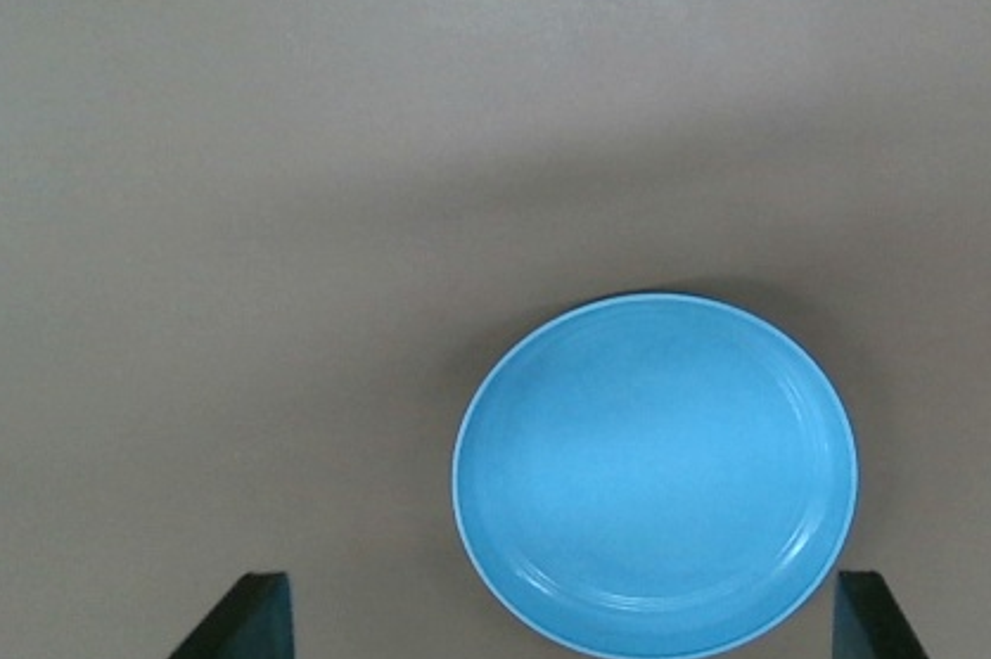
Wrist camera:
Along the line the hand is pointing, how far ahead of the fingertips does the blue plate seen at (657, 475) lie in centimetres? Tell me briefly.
Roughly 30.1 cm.
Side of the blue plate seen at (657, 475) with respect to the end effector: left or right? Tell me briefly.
Confirmed: right.
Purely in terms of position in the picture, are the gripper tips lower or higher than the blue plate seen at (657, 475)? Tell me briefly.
The gripper tips are lower in the picture.
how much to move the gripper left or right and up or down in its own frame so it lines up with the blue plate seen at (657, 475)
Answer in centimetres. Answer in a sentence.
Move the gripper 2.7 cm right and 8.3 cm down.
